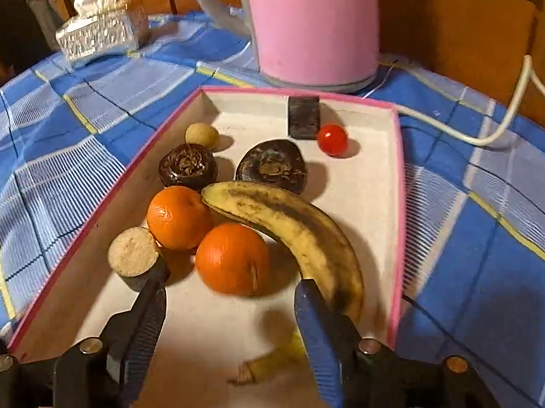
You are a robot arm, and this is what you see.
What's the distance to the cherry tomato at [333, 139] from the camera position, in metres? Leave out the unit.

0.225

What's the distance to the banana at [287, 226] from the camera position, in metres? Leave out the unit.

0.160

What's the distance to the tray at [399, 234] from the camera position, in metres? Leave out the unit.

0.152

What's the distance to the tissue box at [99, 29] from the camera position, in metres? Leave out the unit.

0.486

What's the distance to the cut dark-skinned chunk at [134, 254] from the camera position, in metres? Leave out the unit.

0.175

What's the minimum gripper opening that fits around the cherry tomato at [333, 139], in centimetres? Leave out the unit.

2.5

